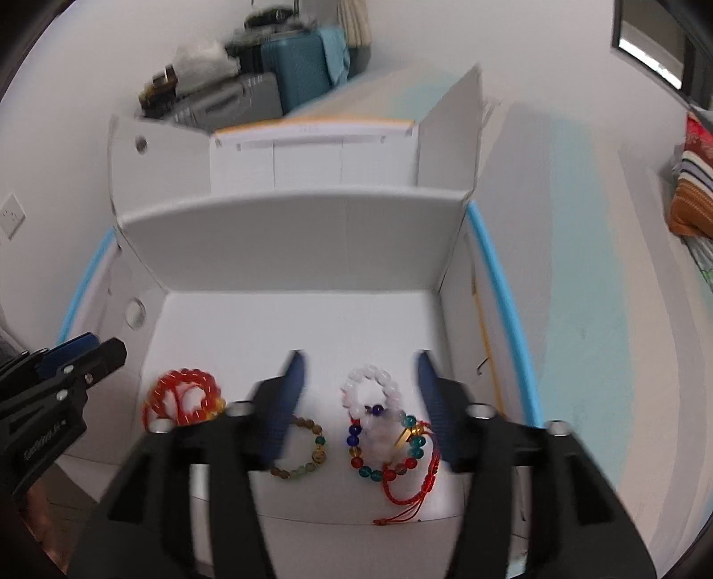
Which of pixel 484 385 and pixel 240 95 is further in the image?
pixel 240 95

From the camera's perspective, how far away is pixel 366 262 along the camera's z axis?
0.253 metres

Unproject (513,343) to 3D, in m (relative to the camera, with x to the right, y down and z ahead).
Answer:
(0.079, 0.028, 0.127)

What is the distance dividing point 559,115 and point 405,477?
1186 mm

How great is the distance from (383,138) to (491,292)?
0.325m

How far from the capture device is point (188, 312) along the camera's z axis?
0.268m

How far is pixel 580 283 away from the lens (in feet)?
0.969

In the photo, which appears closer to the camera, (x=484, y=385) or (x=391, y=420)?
(x=484, y=385)

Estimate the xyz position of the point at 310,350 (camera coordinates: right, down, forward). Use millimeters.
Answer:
(-49, 55, 247)

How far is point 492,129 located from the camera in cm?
59.8

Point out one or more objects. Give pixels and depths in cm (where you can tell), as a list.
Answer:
- red cord bracelet (401,499)
- brown-green bead bracelet (308,450)
- box (294,236): 22.5 cm
- multicoloured bead bracelet (383,454)
- white bead bracelet (372,392)

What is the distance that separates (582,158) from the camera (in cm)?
53.7

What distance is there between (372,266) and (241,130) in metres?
0.332

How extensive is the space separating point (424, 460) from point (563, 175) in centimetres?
65.3

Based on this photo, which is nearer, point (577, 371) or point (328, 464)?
point (328, 464)

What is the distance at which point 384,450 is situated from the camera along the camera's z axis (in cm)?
19.4

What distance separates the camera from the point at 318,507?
0.541 ft

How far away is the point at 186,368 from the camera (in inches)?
9.04
